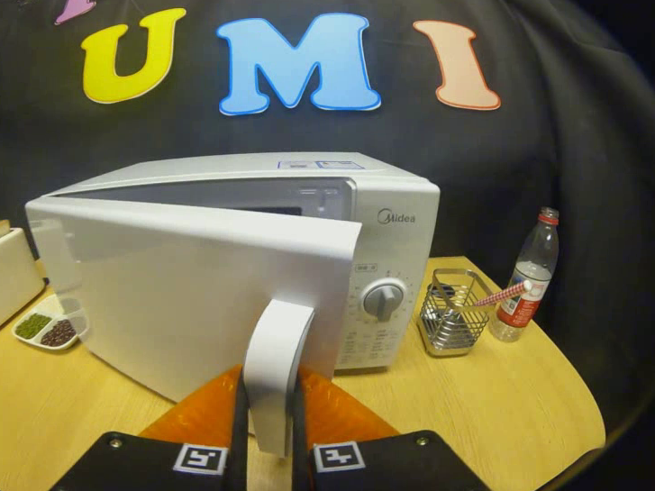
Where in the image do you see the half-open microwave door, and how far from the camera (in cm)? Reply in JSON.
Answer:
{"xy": [190, 295], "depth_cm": 13.9}

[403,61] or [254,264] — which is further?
[403,61]

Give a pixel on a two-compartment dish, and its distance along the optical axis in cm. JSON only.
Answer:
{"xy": [50, 330], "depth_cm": 29.7}

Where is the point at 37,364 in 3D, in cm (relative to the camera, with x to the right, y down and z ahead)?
(-40.3, 20.0, 22.9)

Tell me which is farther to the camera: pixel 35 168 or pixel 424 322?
pixel 35 168

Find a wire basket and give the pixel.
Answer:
(451, 313)

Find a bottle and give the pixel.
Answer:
(531,271)

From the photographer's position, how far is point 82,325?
22.9cm

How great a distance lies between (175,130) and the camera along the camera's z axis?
0.553 meters

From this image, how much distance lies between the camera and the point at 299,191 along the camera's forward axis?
21.8cm

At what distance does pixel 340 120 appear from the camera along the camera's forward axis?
1.858 ft

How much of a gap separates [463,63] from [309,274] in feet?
2.325

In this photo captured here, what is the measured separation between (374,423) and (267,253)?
0.286ft

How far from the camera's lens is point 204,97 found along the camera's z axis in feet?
1.760

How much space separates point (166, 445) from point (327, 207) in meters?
0.201

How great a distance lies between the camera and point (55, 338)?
0.284 meters

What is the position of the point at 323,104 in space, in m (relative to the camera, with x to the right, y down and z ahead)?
(0.006, -0.338, 0.553)

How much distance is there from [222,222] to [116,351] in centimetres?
22.7

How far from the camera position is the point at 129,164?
1.839 ft

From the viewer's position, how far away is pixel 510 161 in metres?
0.543

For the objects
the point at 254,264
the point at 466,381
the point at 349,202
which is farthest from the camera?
the point at 466,381

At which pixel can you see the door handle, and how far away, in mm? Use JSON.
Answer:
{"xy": [276, 368], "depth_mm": 109}
